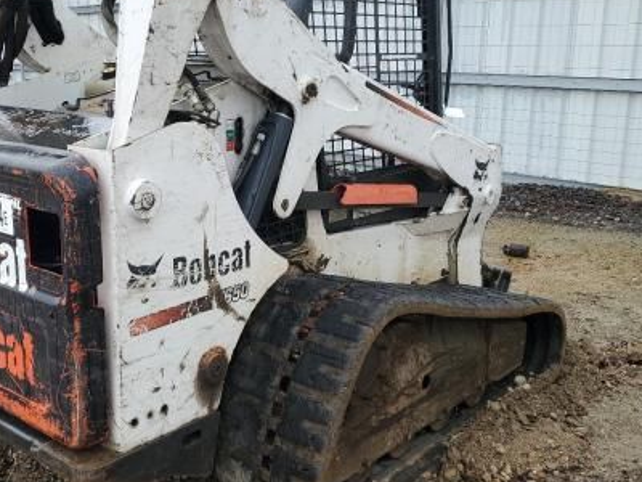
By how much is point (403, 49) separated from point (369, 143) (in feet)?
2.19

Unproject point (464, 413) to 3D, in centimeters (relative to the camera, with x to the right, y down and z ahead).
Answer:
(61, 73, 379)

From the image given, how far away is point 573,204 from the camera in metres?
8.59

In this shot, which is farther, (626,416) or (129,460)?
(626,416)

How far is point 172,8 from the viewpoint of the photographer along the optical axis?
239cm

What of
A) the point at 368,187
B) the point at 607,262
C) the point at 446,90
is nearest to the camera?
the point at 368,187

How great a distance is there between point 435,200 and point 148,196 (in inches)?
68.6

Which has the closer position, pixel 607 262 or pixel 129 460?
pixel 129 460

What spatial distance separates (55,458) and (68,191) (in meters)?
0.79

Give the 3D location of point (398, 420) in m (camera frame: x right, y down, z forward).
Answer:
(0.28, 0.66, 3.27)

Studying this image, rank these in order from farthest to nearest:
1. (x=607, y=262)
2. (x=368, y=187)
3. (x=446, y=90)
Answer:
(x=607, y=262), (x=446, y=90), (x=368, y=187)

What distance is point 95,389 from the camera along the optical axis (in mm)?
2421

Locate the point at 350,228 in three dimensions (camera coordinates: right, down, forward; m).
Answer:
(0.12, -0.05, 3.48)

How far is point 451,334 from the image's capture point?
3.51 meters

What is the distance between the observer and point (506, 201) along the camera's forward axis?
29.5 feet

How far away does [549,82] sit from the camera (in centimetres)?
880

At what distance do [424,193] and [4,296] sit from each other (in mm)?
1846

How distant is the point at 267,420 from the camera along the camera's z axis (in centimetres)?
275

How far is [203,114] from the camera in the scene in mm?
2727

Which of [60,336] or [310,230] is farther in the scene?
[310,230]

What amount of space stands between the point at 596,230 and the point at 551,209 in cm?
67

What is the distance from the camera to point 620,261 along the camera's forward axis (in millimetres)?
7036

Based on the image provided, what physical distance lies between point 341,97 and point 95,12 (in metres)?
9.26
